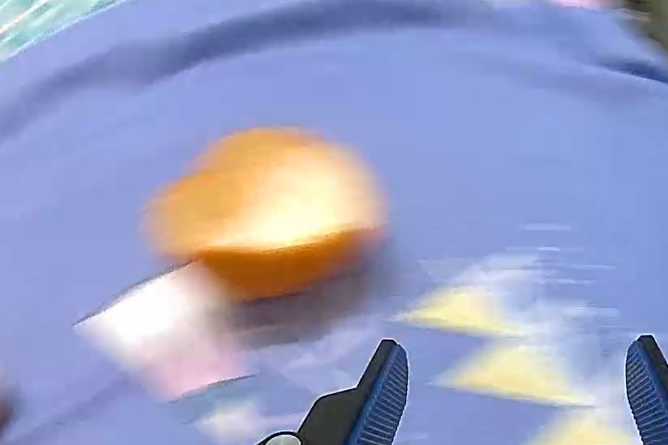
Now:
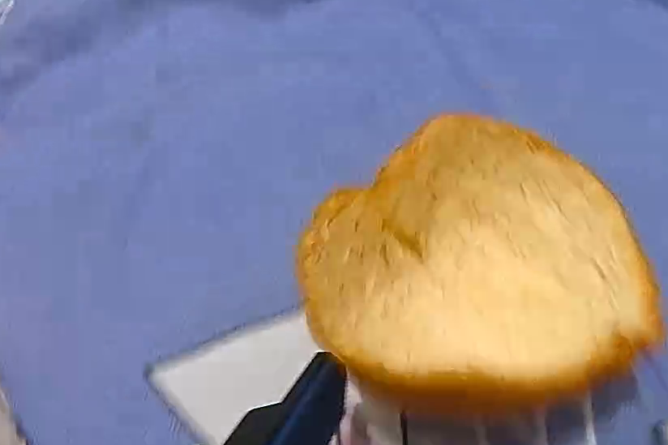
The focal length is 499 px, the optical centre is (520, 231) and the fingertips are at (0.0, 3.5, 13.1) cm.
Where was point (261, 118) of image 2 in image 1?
[137, 160]
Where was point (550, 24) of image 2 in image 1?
[348, 61]
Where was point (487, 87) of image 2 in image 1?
[296, 112]
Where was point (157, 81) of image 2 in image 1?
[65, 146]
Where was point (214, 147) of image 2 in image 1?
[107, 183]
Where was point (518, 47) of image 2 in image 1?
[321, 81]
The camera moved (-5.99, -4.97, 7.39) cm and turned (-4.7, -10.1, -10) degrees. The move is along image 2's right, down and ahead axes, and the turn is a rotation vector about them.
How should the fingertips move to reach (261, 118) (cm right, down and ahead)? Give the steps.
In image 1: (137, 160)
Lens distortion: too large to triangulate
Estimated depth ≈ 18.2 cm
Right of the camera ≈ -10.7 cm
Down from the camera ≈ -4.7 cm
From the fingertips = (right, down, depth) - fingertips = (-10.7, -4.7, 18.2) - (0.0, 3.5, 13.1) = (-10.7, -8.2, 5.1) cm
Is that point where the fingertips would close? no
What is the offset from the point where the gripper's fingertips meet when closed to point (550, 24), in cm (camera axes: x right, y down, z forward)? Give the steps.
In image 1: (348, 61)
Lens distortion: too large to triangulate
Estimated depth ≈ 24.6 cm
Right of the camera ≈ 1.6 cm
Down from the camera ≈ -10.9 cm
From the fingertips = (right, down, depth) - fingertips = (1.6, -10.9, 24.6) - (0.0, 3.5, 13.1) = (1.6, -14.4, 11.5) cm
Is that point where the fingertips would close? no
